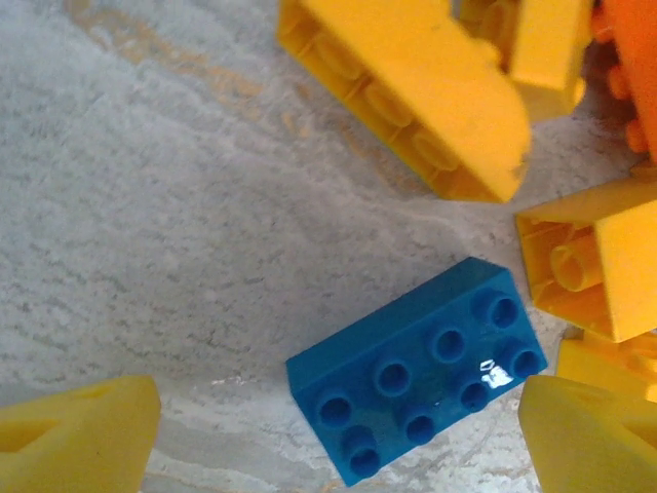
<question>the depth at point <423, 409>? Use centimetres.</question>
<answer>Approximately 10.0 cm.</answer>
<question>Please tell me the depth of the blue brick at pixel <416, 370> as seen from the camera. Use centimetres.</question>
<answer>Approximately 10.1 cm.</answer>
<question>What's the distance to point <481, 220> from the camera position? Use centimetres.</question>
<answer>Approximately 12.1 cm.</answer>
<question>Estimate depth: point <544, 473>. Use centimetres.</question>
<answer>Approximately 8.3 cm.</answer>
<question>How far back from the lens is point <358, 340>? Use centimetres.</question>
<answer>Approximately 10.6 cm.</answer>
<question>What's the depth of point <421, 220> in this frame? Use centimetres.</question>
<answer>Approximately 11.7 cm.</answer>
